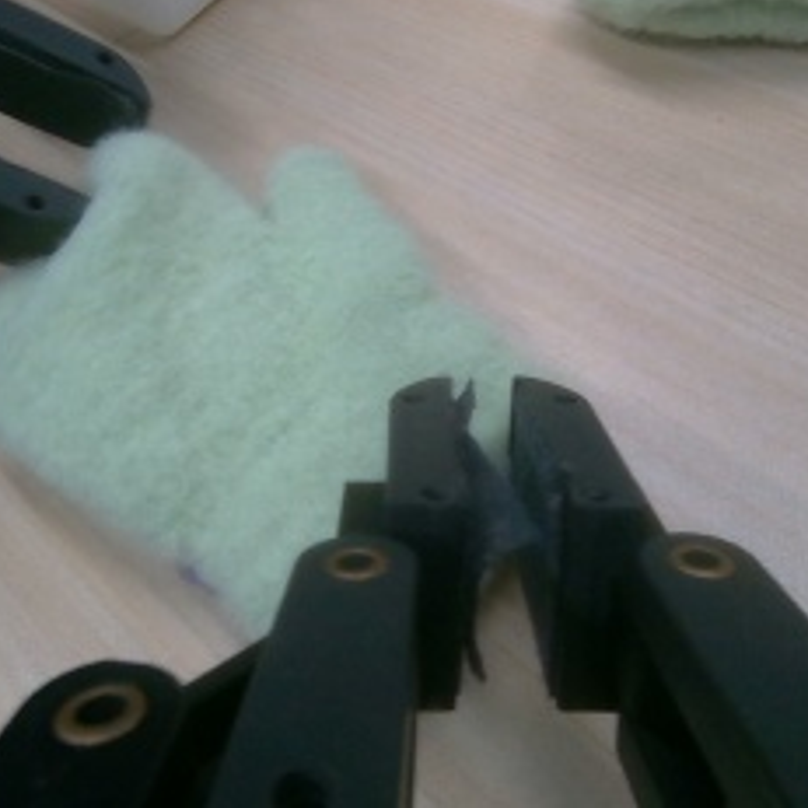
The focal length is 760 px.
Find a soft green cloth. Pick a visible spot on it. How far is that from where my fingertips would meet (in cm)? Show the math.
Where the fingertips would meet: pixel (471, 432), depth ~ 11.2 cm
Soft green cloth: pixel (183, 362), depth ~ 12.3 cm
Forward = object depth - fingertip depth = 12.3 - 11.2 = 1.1 cm
Right of the fingertips ~ -4.5 cm
Down from the fingertips ~ -1.1 cm
Straight-line distance = sqrt(forward**2 + right**2 + down**2) = sqrt(1.1**2 + (-4.5)**2 + (-1.1)**2) = 4.8 cm
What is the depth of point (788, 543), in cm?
10.9
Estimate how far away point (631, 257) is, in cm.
13.9
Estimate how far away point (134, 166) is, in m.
0.132
